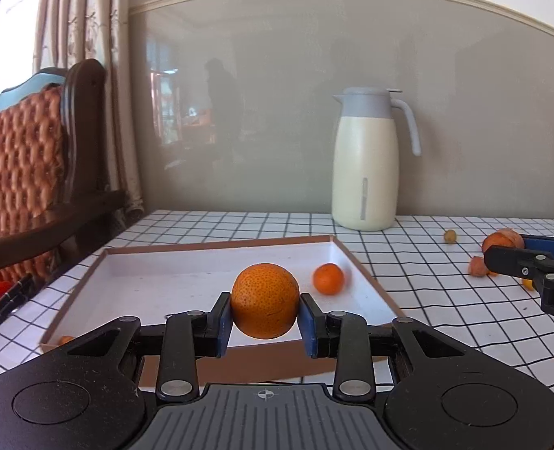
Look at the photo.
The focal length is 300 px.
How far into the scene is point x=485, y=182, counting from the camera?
0.648 meters
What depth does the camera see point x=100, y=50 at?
0.592 meters
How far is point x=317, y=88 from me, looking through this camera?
0.644 meters
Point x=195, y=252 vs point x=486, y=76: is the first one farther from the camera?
no
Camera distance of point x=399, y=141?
0.654 meters
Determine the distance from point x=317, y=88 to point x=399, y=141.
0.224 meters
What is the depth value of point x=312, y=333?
0.104 meters
